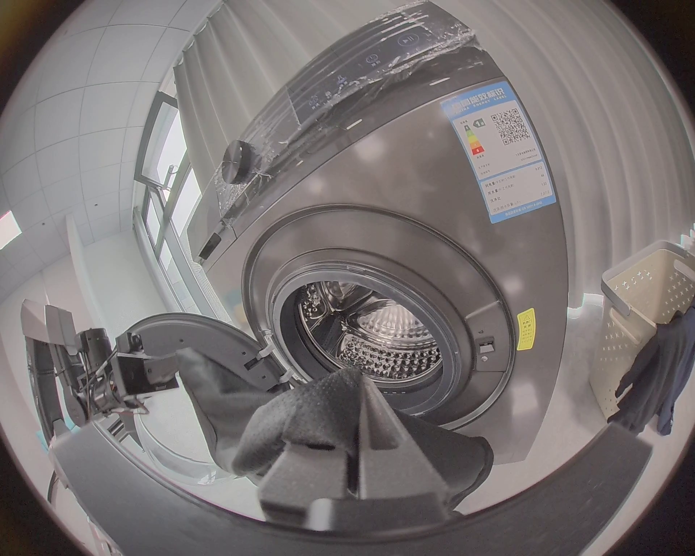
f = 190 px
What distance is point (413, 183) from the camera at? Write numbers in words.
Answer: fourteen centimetres
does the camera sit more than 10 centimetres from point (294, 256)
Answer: yes
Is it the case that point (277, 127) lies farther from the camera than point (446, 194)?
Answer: yes
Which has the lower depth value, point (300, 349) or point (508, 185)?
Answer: point (508, 185)
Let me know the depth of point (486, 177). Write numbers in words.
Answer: twelve centimetres
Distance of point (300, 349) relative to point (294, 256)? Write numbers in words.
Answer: twenty-three centimetres
